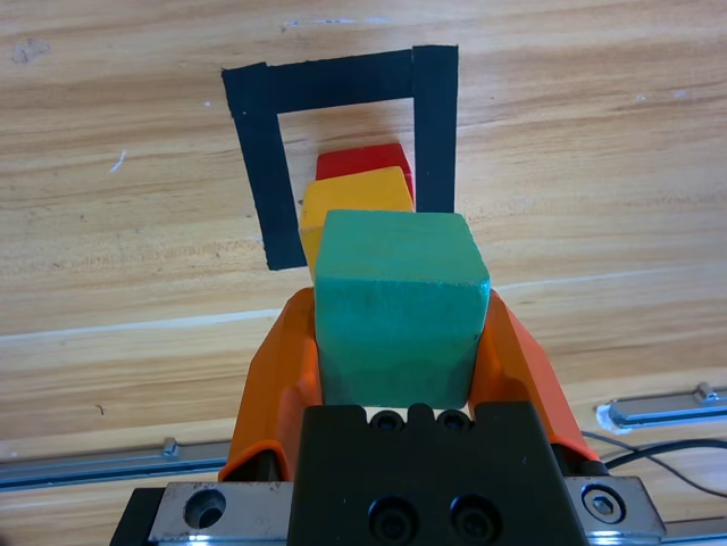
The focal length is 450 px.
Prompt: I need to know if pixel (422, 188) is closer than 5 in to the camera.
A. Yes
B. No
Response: B. No

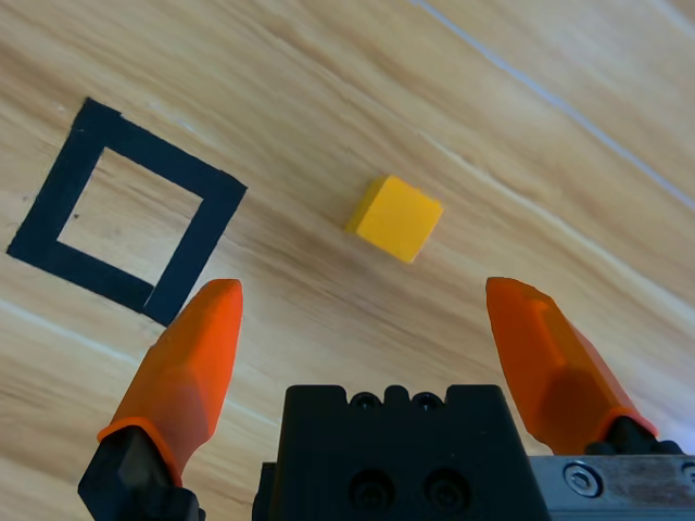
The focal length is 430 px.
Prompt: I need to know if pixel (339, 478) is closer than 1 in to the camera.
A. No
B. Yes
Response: A. No

